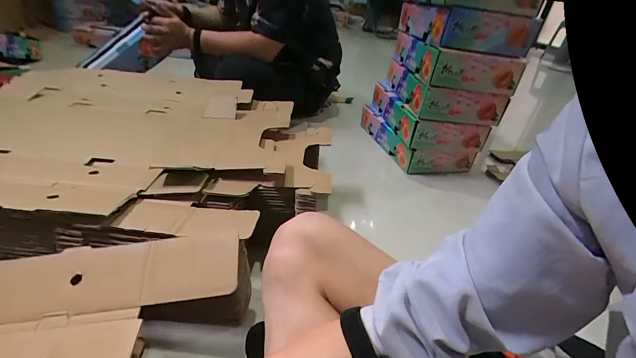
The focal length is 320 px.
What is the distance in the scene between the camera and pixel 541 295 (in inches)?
9.55

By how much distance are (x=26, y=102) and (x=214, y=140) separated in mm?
440

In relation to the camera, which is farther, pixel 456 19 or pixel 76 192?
pixel 456 19

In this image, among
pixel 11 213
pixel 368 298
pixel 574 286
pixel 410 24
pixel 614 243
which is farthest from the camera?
pixel 410 24

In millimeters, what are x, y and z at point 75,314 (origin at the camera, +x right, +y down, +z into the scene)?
(-282, 158, 374)

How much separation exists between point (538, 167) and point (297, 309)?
0.267 metres

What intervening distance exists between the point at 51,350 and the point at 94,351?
0.052 metres

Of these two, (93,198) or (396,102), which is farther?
(396,102)

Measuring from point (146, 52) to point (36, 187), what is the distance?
2.241 feet

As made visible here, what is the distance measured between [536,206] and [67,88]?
40.13 inches

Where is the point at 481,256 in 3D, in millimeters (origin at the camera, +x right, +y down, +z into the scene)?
(130, 62, 256)

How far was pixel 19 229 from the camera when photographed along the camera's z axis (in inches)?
16.66

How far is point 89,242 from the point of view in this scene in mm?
427

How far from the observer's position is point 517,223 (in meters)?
0.239

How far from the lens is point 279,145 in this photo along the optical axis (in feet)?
2.500

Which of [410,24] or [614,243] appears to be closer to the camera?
[614,243]

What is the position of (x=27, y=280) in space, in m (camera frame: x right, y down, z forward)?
(-0.368, 0.128, 0.407)

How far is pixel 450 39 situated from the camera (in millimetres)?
852

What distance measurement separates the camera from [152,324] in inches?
19.42

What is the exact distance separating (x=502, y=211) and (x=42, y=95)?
100.0cm

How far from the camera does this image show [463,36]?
828mm

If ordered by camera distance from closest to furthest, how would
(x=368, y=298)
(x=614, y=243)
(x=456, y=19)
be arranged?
1. (x=614, y=243)
2. (x=368, y=298)
3. (x=456, y=19)

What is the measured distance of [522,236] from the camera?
0.774ft
